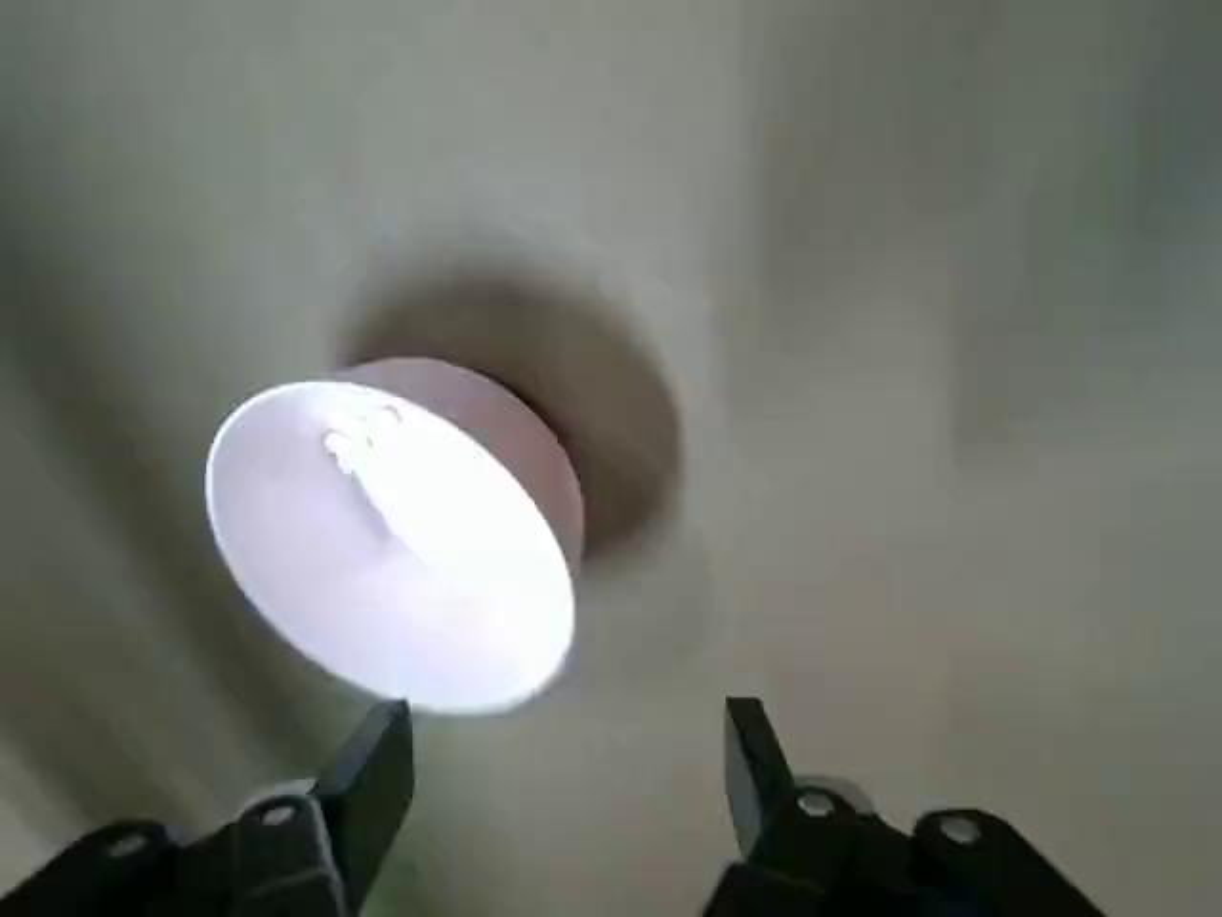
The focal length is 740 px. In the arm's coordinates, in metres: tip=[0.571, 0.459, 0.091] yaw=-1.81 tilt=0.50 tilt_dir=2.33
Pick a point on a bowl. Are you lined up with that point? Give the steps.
Bowl: pixel (392, 554)
Where the gripper would land: (666, 498)
Error right in the image ≈ -0.095 m
Error up in the image ≈ -0.032 m
Image right, in the arm's axes = (cos(yaw), sin(yaw)) = (cos(-1.81), sin(-1.81)) = (-0.237, -0.972)
Image up, in the arm's axes = (-sin(yaw), cos(yaw)) = (0.972, -0.237)
Move = error right × image right + error up × image up = -0.095 × (-0.237, -0.972) + (-0.032) × (0.972, -0.237) = (-0.009, 0.100) m
Target = tip + move = (0.571, 0.459) + (-0.009, 0.100) = (0.562, 0.559) m
Length of the move = √((-0.009)² + 0.100²) = 0.100 m
Lined up (within 0.02 m)? 0.100 ≥ 0.02, so no
